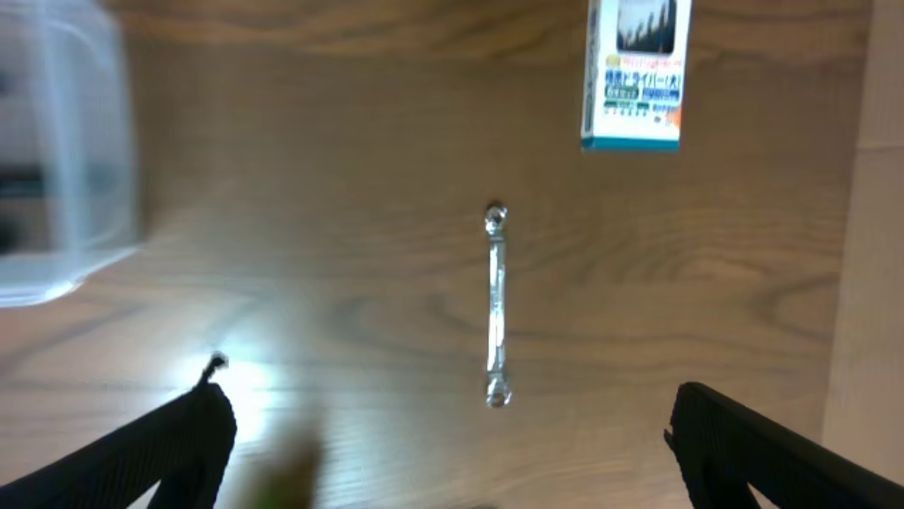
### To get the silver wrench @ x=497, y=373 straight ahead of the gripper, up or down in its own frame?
Down

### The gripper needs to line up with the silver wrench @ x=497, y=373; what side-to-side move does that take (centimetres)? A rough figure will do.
4 centimetres to the right

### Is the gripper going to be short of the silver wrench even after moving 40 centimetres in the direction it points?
No

